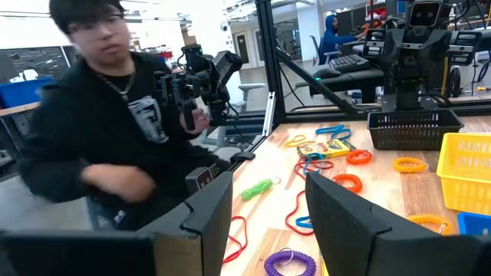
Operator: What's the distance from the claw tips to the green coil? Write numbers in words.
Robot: Thirty-six centimetres
